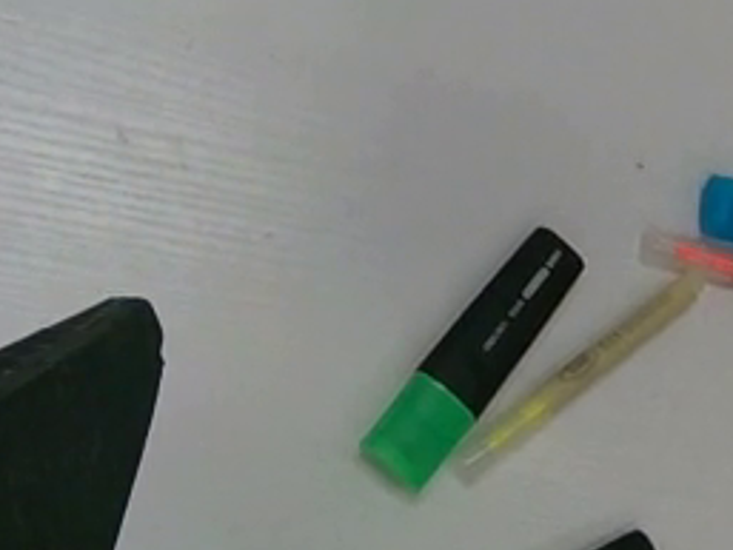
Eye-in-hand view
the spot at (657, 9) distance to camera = 18 in
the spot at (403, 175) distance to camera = 16 in
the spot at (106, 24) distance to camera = 16 in
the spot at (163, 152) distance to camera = 15 in
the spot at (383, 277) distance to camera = 16 in
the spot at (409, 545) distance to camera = 15 in
